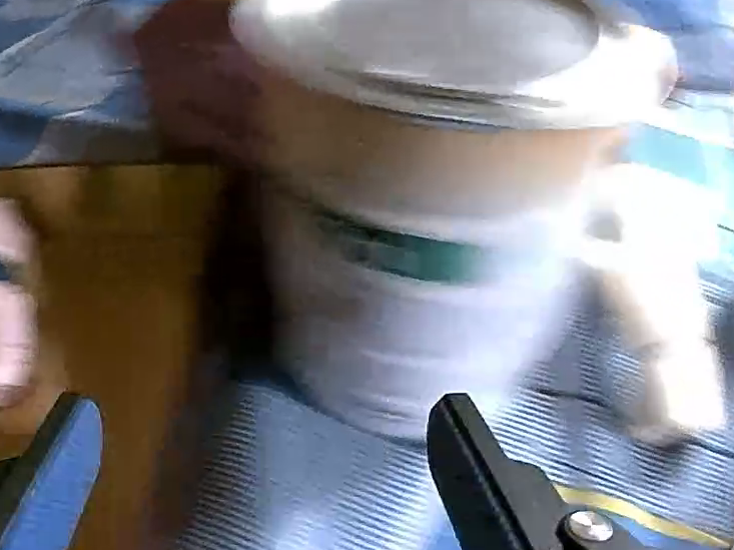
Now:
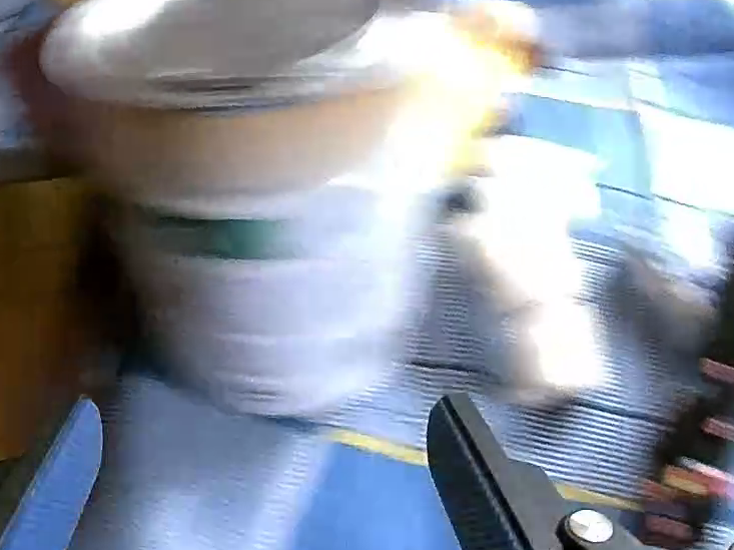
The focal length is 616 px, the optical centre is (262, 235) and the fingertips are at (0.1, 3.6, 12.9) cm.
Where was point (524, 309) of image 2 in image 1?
[654, 346]
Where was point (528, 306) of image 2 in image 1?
[658, 343]
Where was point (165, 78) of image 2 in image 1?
[382, 77]
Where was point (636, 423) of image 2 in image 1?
out of view
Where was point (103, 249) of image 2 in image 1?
[239, 249]
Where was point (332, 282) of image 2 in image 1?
[508, 308]
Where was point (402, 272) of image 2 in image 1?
[550, 301]
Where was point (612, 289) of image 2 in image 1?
[726, 330]
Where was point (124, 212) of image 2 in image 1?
[288, 214]
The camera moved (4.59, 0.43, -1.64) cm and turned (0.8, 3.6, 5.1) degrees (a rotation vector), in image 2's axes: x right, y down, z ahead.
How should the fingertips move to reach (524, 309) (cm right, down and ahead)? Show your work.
Same point in image 1: (654, 346)
Lens distortion: too large to triangulate
Estimated depth ~ 24.6 cm
Right of the camera ~ 11.2 cm
Down from the camera ~ 3.2 cm
From the fingertips = (right, down, depth) - fingertips = (11.2, 3.2, 24.6) - (0.1, 3.6, 12.9) = (11.1, -0.4, 11.7) cm
Between the fingers? no
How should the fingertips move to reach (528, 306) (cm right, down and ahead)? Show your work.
Same point in image 1: (658, 343)
Lens distortion: too large to triangulate
Estimated depth ~ 24.6 cm
Right of the camera ~ 11.4 cm
Down from the camera ~ 3.0 cm
From the fingertips = (right, down, depth) - fingertips = (11.4, 3.0, 24.6) - (0.1, 3.6, 12.9) = (11.3, -0.6, 11.7) cm
Between the fingers? no
